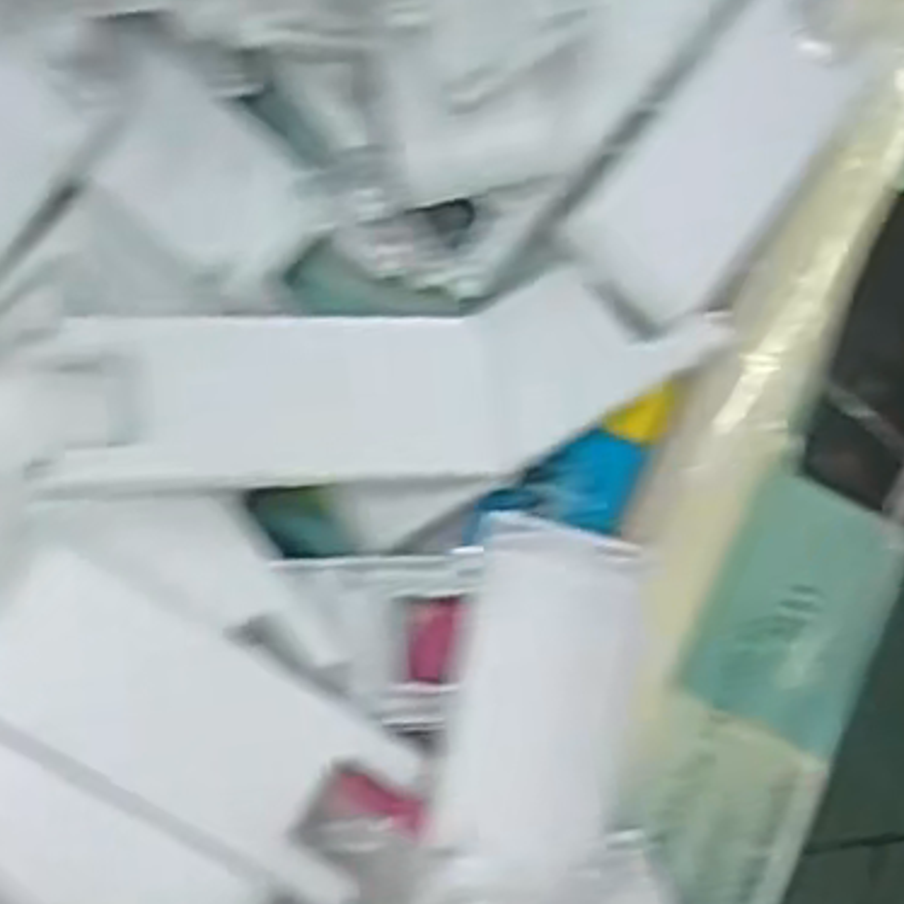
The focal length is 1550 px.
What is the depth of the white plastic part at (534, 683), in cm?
33.9
